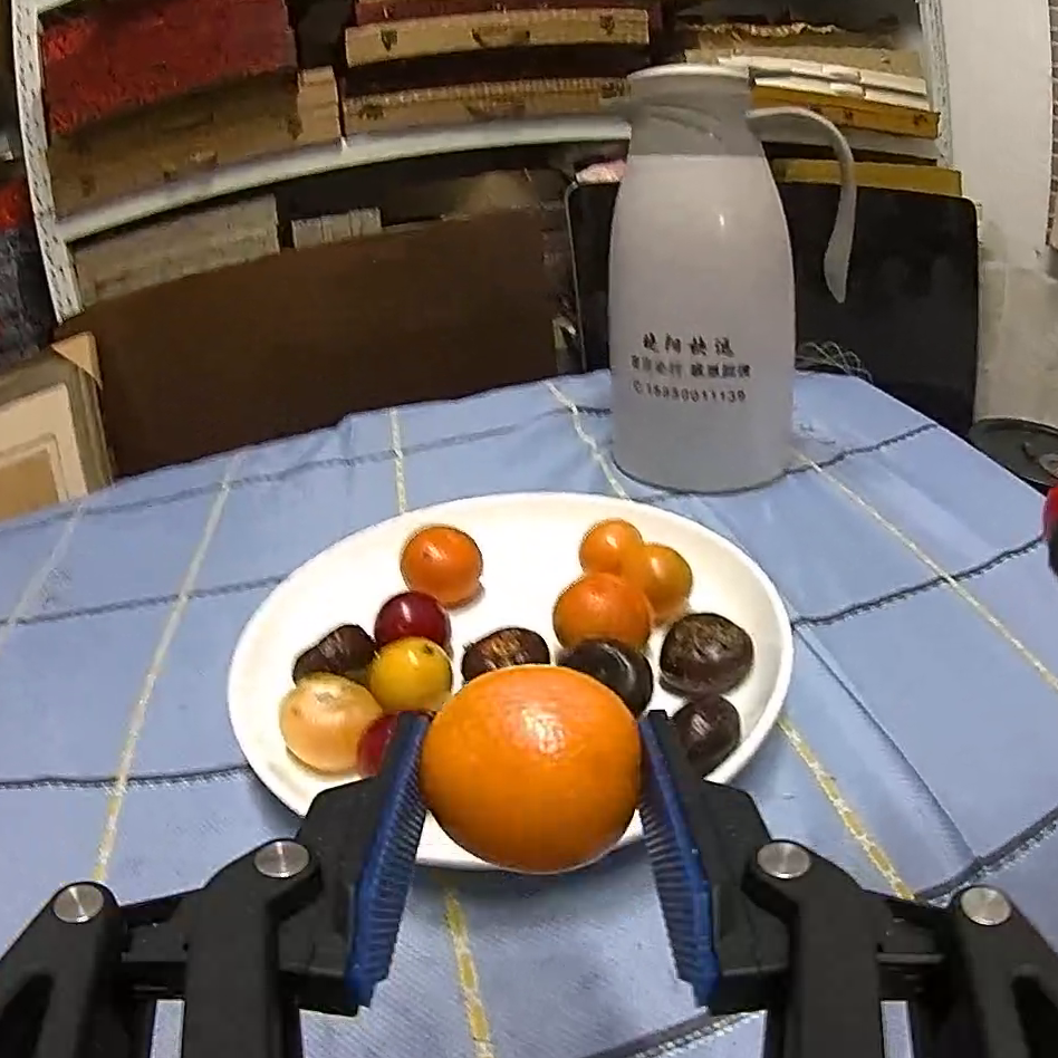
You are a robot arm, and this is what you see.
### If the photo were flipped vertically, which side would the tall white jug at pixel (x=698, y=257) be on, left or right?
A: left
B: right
B

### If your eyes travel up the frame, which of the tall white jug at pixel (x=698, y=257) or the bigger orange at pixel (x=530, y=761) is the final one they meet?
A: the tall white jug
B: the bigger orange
A

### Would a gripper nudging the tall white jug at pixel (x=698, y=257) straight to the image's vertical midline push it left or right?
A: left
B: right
A

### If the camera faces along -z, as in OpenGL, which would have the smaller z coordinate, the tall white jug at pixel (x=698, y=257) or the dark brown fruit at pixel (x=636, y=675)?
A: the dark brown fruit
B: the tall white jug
B

